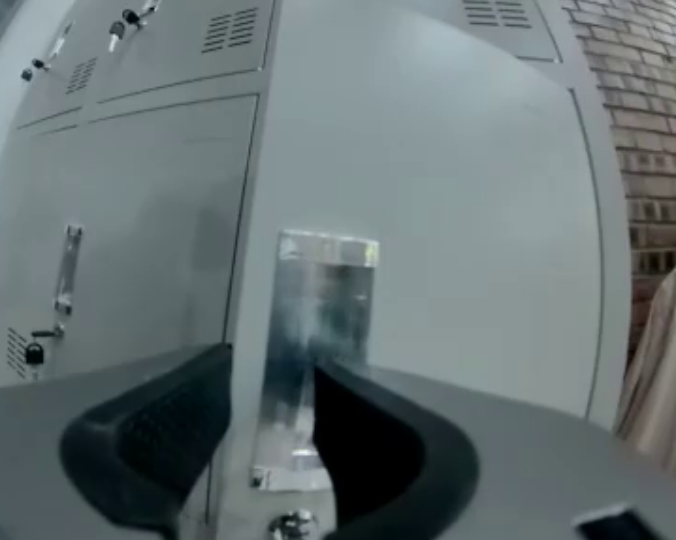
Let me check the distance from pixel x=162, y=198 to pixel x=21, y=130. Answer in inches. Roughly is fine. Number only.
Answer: 17
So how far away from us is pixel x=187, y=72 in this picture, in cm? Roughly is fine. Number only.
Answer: 23
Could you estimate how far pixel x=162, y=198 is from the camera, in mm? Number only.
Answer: 230
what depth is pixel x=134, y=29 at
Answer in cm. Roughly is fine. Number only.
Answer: 25
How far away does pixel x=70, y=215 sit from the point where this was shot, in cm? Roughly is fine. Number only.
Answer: 25
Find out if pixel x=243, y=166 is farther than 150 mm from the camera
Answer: Yes
